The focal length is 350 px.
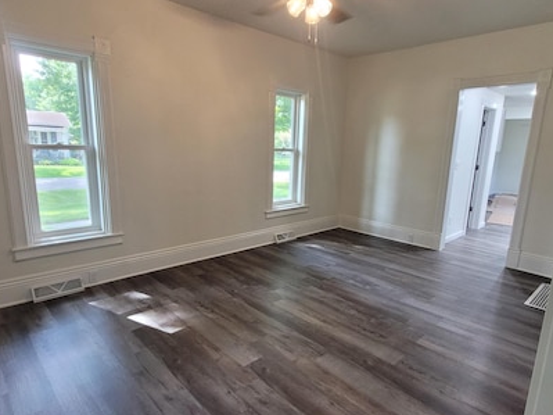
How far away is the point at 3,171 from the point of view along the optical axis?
9.57ft

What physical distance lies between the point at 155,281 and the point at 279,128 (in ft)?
8.30

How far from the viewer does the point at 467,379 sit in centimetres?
201

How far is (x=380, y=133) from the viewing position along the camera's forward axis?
5054mm

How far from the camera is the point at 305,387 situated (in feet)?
6.51

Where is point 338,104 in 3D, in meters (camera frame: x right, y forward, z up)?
(1.00, 5.33, 1.58)

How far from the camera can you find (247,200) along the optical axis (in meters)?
4.49

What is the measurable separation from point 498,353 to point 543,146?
2522mm

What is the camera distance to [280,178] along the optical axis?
5.00 metres

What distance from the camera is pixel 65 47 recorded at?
120 inches

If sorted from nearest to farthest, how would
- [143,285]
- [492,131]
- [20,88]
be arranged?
[20,88], [143,285], [492,131]

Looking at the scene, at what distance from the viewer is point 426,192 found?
181 inches

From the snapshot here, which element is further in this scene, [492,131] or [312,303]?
[492,131]

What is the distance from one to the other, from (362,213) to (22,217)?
4.17 m

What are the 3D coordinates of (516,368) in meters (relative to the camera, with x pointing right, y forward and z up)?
(1.58, 2.09, -1.06)

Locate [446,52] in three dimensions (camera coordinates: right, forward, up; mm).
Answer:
(2145, 4172, 1934)

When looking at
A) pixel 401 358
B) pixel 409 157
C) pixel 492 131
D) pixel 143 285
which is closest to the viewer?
pixel 401 358

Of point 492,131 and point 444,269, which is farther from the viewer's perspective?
point 492,131

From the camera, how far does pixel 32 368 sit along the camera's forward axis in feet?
7.32

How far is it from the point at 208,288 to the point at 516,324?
2709mm

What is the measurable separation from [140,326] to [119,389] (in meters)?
0.68

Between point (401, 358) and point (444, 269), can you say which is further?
point (444, 269)

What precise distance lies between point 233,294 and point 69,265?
57.9 inches
